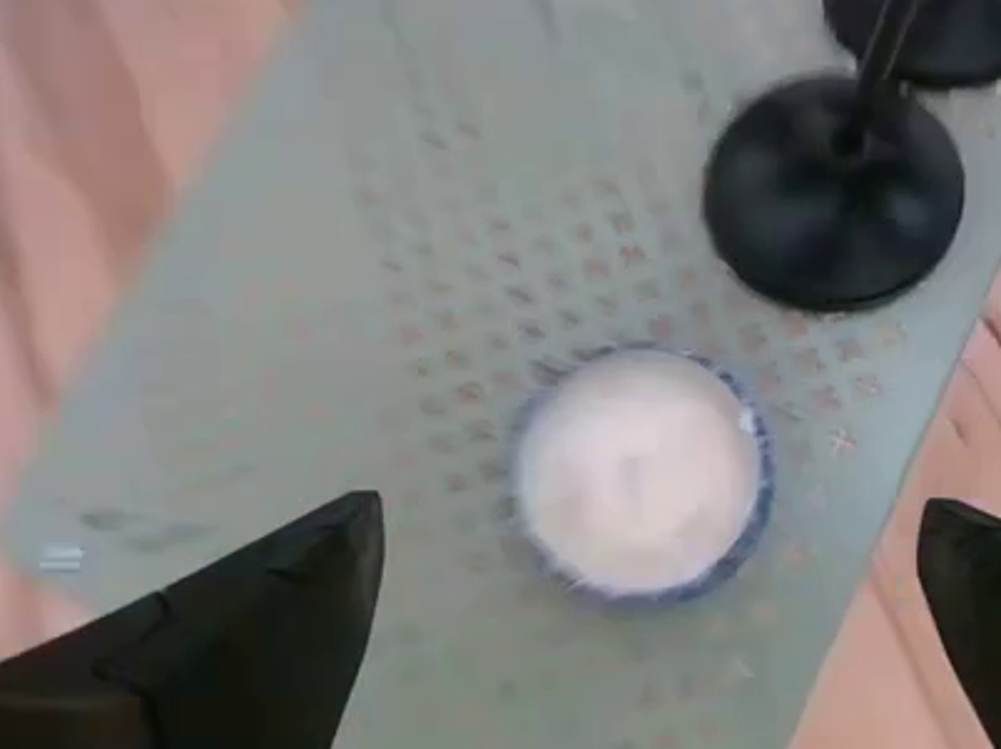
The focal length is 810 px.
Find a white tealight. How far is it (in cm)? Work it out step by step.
Location: (638, 474)
Opposite edges: (511, 474), (765, 474)
Span in the image = 765 - 511 = 254 px
Physical span ≈ 5.9 cm
Depth = focal length × physical span / span in the image = 810 × 5.9 / 254 = 18.8 cm
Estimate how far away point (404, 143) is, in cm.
24.2
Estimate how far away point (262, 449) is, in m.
0.231
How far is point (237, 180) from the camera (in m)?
0.247
